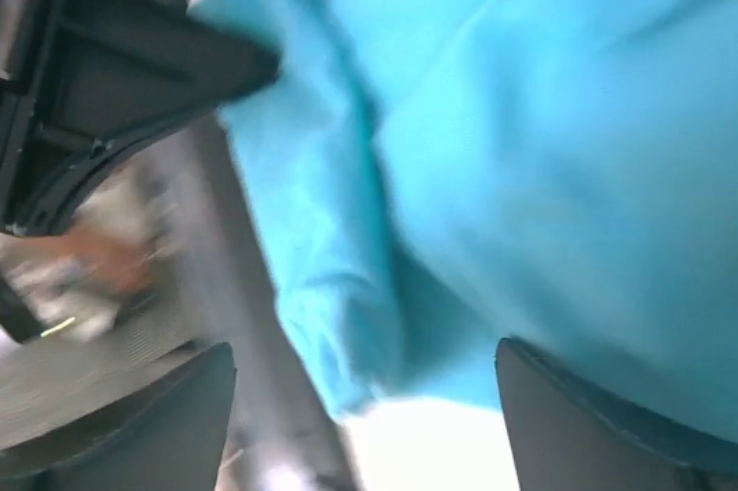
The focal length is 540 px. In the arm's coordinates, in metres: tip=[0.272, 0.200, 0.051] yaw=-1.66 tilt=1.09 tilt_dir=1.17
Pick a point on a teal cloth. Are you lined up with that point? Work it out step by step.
Teal cloth: pixel (549, 149)
Going straight down, the gripper lands at: (471, 306)
Offset right in the image ~ 0.016 m
Offset up in the image ~ 0.055 m
Image right, in the arm's axes = (cos(yaw), sin(yaw)) = (cos(-1.66), sin(-1.66)) = (-0.089, -0.996)
Image up, in the arm's axes = (-sin(yaw), cos(yaw)) = (0.996, -0.089)
Move = offset right * image right + offset up * image up = 0.016 * (-0.089, -0.996) + 0.055 * (0.996, -0.089) = (0.053, -0.021) m
Goal = tip + move = (0.272, 0.200) + (0.053, -0.021) = (0.325, 0.179) m
Length of the move = sqrt(0.053**2 + (-0.021)**2) = 0.057 m
Lined up (within 0.02 m)? 0.057 >= 0.02, so no
